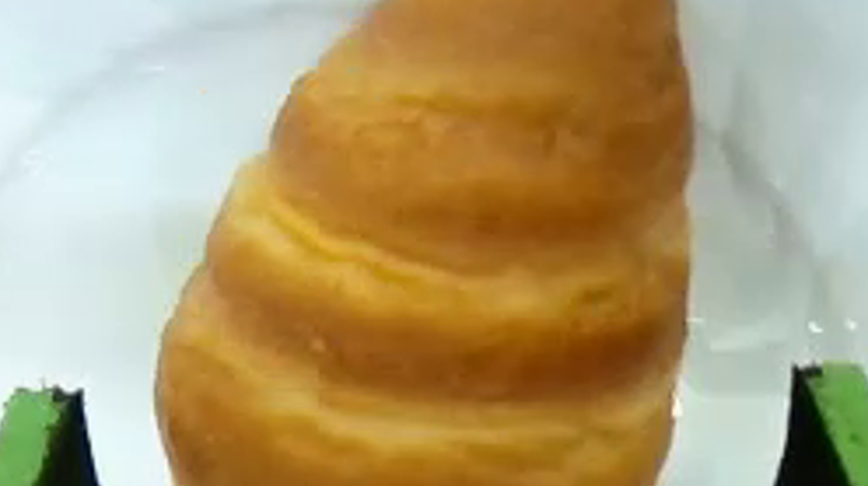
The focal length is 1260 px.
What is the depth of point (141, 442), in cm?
19.8
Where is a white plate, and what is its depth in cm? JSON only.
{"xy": [29, 71], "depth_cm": 17.5}
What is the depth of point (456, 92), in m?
0.141
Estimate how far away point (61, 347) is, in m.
0.193
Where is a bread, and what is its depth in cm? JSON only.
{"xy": [425, 337], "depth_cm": 14.2}
